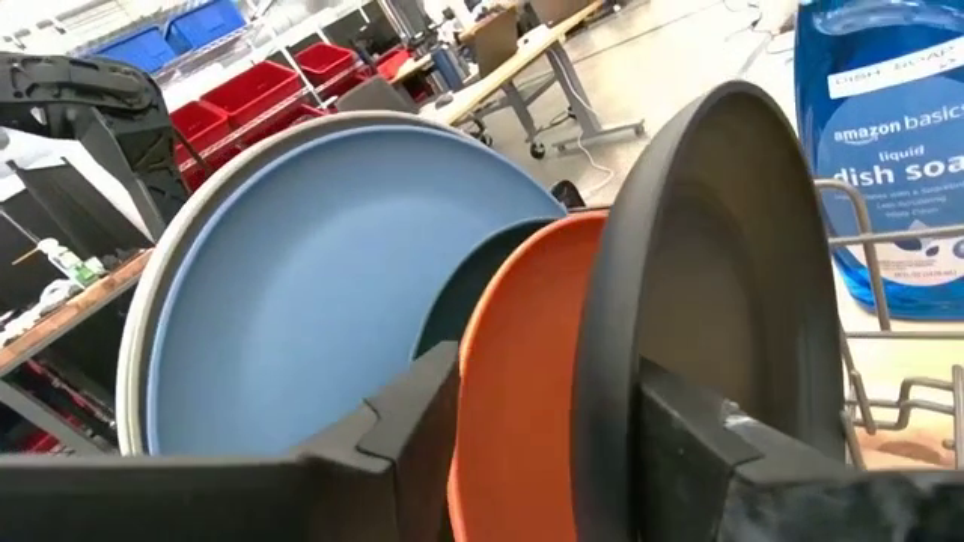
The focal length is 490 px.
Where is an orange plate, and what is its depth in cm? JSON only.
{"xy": [509, 496], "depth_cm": 16.8}
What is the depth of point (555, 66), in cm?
283.9
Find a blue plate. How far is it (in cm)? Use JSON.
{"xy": [306, 276], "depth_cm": 22.9}
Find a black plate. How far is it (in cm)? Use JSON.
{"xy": [711, 301], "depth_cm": 16.3}
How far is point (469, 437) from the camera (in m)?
0.163
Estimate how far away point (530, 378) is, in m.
0.186
